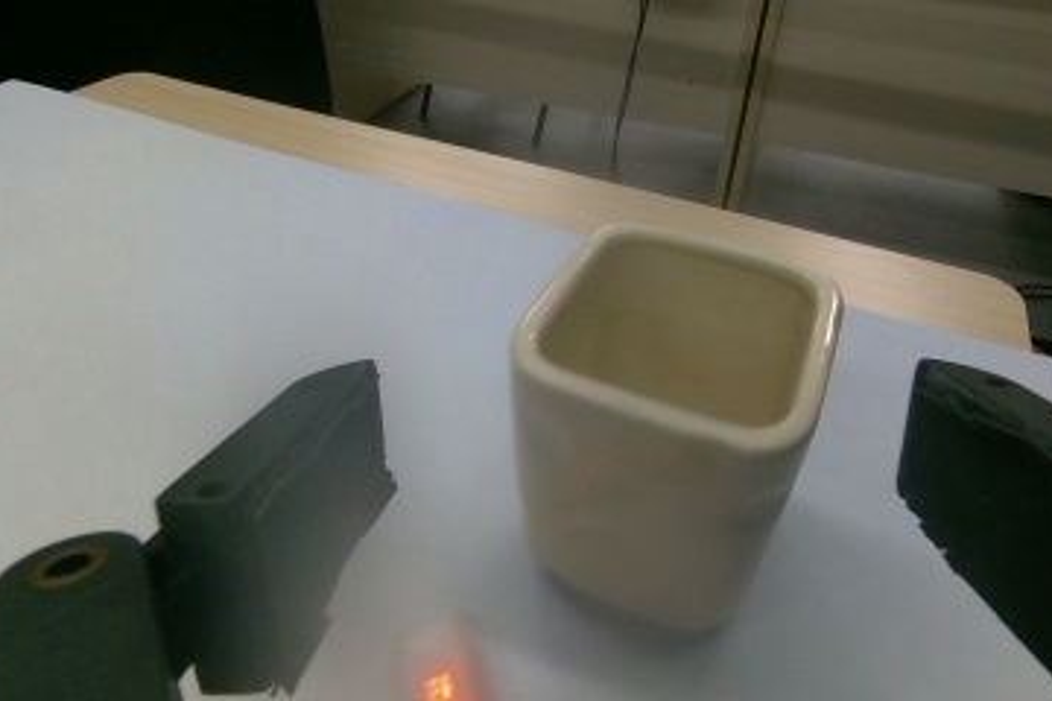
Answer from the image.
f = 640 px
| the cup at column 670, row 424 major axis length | 12.5 cm |
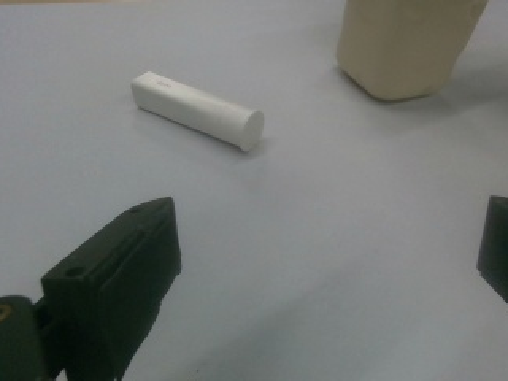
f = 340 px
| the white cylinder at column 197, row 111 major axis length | 9.1 cm |
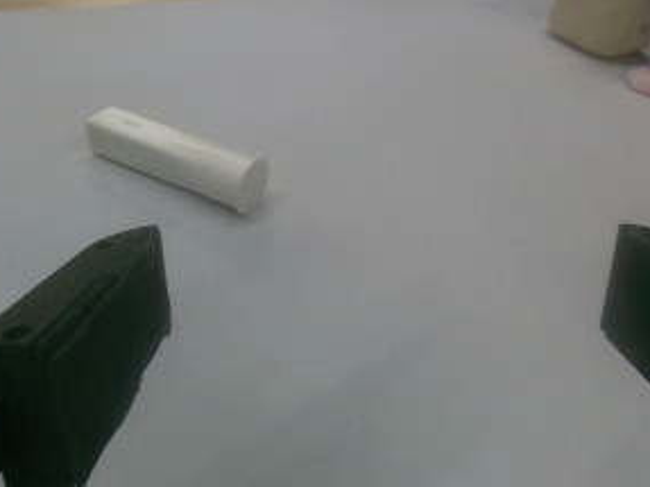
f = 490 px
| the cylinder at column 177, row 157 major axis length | 9.1 cm |
